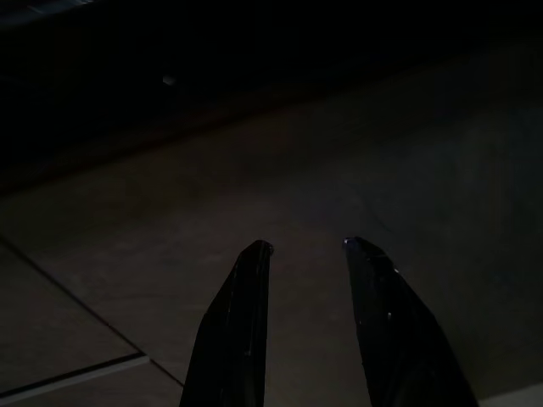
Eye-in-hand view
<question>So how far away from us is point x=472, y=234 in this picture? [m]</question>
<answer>0.282</answer>
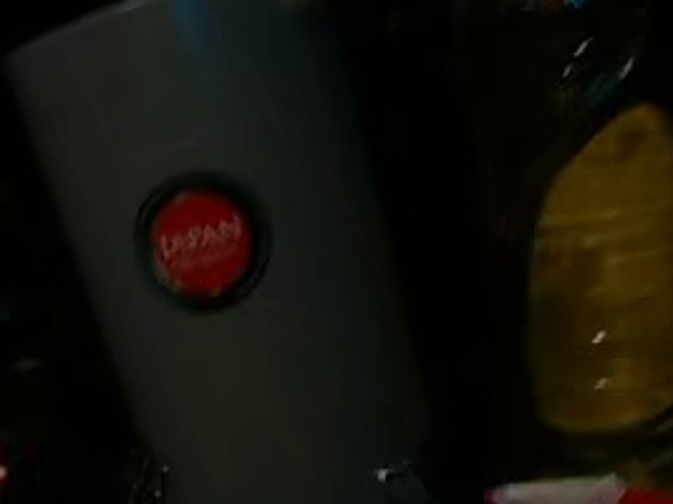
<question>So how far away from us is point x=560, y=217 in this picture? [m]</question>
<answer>0.455</answer>
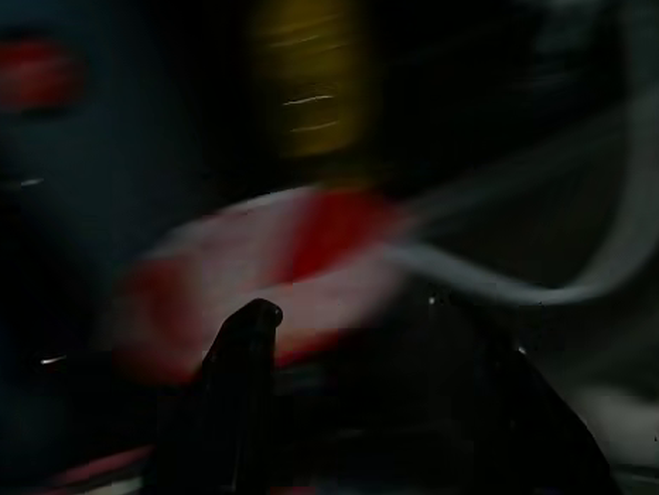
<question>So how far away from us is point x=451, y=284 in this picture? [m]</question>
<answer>0.422</answer>
